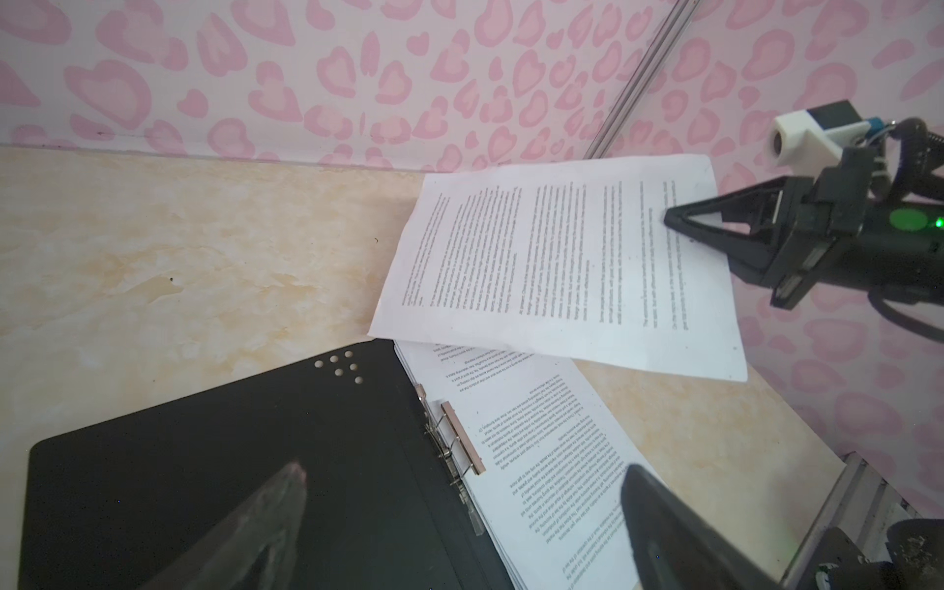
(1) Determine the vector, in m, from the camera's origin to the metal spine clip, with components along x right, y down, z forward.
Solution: (-0.017, 0.138, 0.318)
